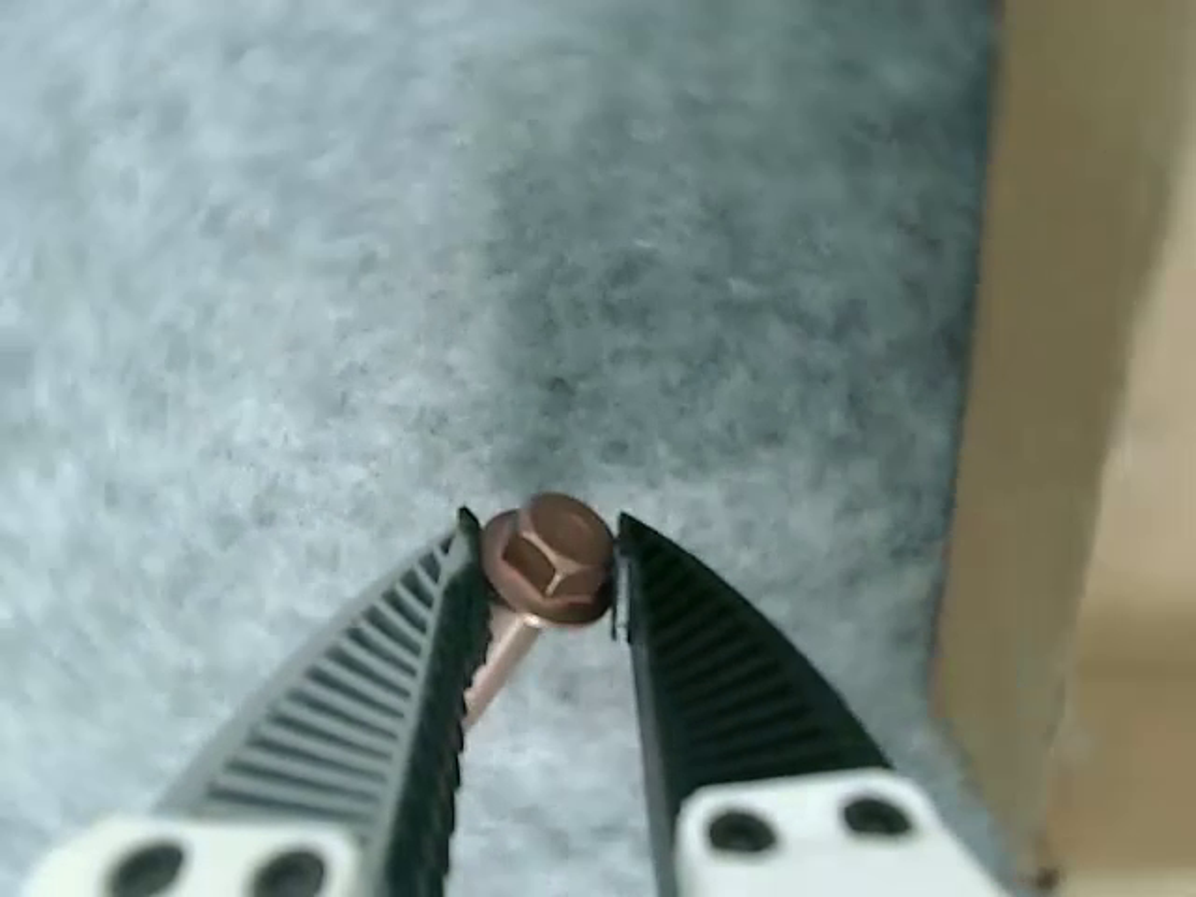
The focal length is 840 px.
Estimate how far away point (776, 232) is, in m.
0.125
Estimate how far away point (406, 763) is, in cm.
8.4
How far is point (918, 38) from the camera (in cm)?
11.6
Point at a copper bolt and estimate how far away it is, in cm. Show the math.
Location: (546, 550)
Edge pixels: (492, 607), (598, 618)
Span in pixels = sqrt((598 - 492)**2 + (618 - 607)**2) = 107 px
True span ~ 1.4 cm
Depth = focal length * true span / span in pixels = 840 * 1.4 / 107 = 11.0 cm
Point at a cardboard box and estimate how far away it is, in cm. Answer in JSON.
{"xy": [1066, 668], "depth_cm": 10.5}
